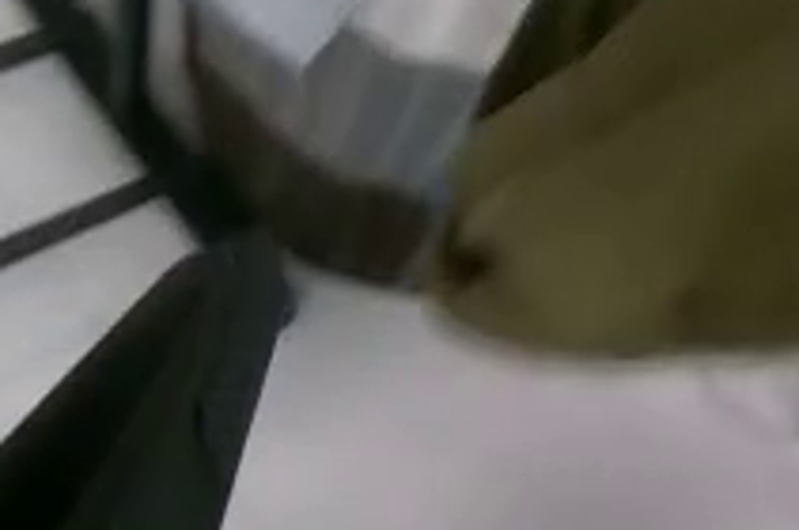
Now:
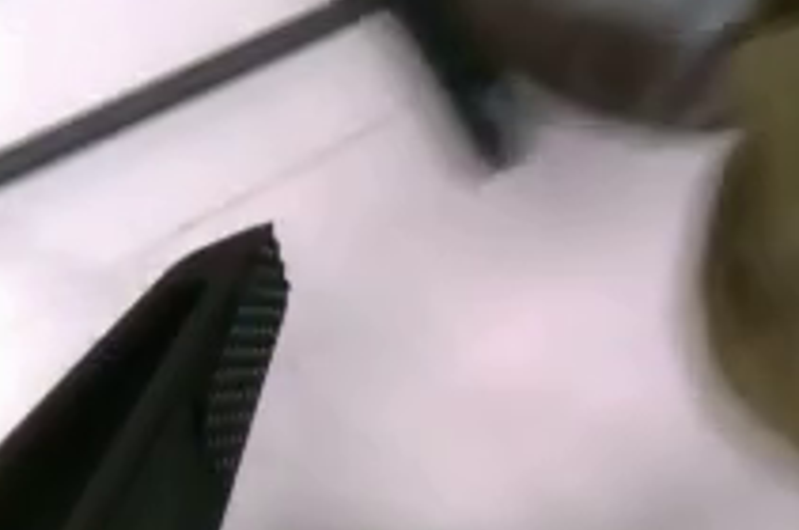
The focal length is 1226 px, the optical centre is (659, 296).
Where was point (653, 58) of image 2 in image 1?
[409, 226]
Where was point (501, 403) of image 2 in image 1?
out of view
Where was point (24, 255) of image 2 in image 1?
out of view
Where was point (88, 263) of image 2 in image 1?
out of view
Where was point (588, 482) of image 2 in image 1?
out of view
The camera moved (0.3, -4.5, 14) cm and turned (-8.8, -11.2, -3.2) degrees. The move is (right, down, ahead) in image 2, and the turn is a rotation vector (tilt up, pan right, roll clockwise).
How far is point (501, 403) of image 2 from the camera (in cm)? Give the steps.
In image 1: out of view, so can't triangulate
Depth ≈ 74.6 cm
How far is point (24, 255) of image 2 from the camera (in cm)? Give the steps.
In image 1: out of view, so can't triangulate
Depth ≈ 69.9 cm
